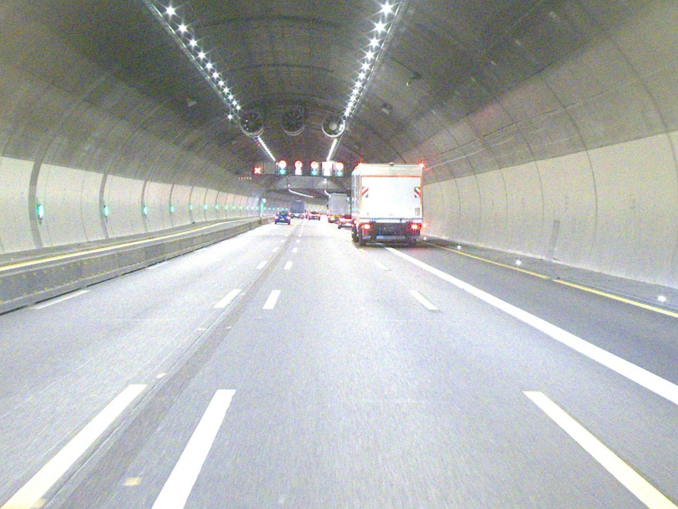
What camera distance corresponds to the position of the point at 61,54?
1939 inches

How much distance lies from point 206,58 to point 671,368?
53237 millimetres

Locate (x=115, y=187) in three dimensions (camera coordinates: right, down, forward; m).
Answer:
(-10.19, -3.02, 79.13)

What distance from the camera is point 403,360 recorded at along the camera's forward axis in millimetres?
17371

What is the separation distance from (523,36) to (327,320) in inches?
836

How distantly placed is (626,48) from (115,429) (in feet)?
79.8

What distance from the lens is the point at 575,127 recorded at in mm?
46064

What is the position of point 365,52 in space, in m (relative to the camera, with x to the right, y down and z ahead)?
(1.06, -8.05, 69.52)

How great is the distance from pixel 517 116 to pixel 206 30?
1221 cm

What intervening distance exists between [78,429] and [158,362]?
507 centimetres

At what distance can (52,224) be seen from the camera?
6100cm

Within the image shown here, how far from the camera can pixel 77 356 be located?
57.9 feet

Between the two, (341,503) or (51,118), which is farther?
(51,118)

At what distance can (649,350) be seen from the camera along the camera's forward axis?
18.9 meters

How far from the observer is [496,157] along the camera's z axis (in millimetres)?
69086

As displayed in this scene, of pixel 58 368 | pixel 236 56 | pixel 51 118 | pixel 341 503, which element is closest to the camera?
pixel 341 503

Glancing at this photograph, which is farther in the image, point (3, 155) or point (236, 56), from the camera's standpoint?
point (236, 56)

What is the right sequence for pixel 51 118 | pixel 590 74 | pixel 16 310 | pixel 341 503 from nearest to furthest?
pixel 341 503
pixel 16 310
pixel 590 74
pixel 51 118

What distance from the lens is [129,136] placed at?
77.1 meters

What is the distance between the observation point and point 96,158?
70.6 m

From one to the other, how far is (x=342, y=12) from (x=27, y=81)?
42.7 feet

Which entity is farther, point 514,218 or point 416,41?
point 514,218

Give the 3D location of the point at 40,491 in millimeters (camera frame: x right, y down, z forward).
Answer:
(-1584, 1253, 9252)
